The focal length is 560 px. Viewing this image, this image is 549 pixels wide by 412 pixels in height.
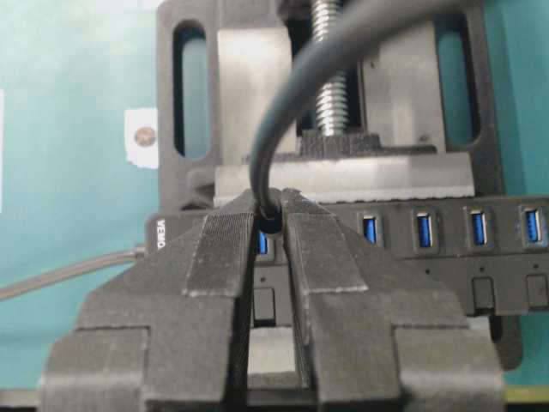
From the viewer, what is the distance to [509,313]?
209 mm

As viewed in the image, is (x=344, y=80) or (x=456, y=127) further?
(x=456, y=127)

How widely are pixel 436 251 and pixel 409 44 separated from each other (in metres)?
0.100

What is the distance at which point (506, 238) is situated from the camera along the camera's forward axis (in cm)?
21.2

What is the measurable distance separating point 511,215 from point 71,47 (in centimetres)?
22.3

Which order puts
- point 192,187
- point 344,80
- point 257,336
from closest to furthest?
point 257,336 < point 344,80 < point 192,187

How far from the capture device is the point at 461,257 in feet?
0.691

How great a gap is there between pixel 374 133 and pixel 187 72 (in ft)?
0.358

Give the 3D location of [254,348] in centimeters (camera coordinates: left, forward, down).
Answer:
(0.6, 20.5, 5.0)

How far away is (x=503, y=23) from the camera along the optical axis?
0.934 feet

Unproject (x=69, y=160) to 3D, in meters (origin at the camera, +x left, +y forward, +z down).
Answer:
(0.099, 0.275, -0.026)

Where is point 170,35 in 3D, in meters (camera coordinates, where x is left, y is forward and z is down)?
(0.050, 0.277, -0.088)

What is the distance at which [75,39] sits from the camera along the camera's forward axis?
284 millimetres

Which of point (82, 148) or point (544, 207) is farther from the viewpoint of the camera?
point (82, 148)

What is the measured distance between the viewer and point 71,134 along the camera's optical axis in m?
0.277

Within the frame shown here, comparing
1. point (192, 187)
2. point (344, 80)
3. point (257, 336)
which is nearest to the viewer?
point (257, 336)

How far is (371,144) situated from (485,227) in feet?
0.177

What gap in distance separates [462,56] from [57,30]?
0.680 ft

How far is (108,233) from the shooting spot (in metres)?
0.269

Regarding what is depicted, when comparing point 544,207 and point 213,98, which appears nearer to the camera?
point 544,207

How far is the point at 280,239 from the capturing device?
0.210m

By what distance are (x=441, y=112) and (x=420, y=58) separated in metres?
0.026

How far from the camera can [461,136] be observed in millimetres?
276
